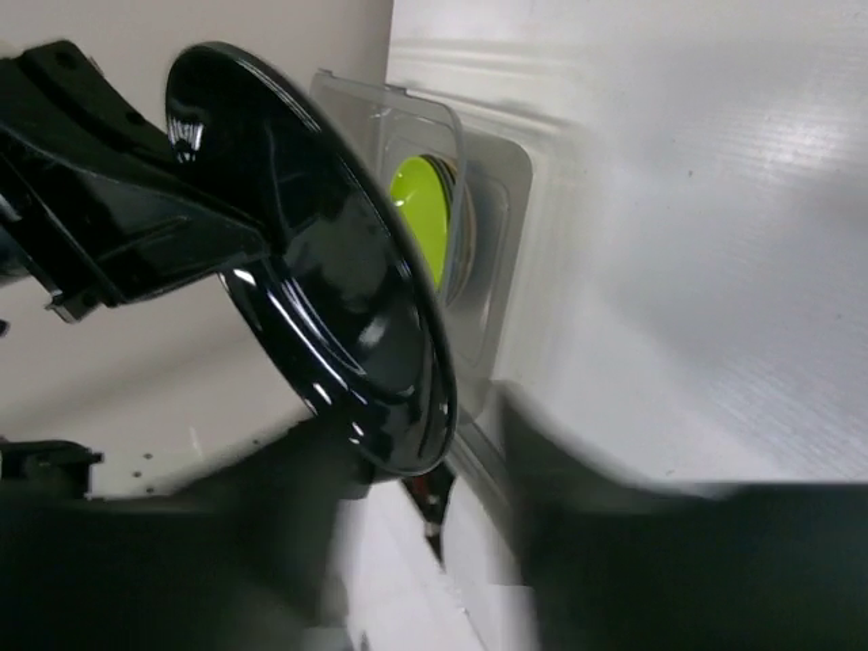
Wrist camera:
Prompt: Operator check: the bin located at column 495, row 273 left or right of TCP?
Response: Should be right.

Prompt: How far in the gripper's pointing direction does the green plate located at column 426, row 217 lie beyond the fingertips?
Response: Still 33.2 centimeters.

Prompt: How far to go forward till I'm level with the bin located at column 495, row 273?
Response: Roughly 26.0 centimeters.

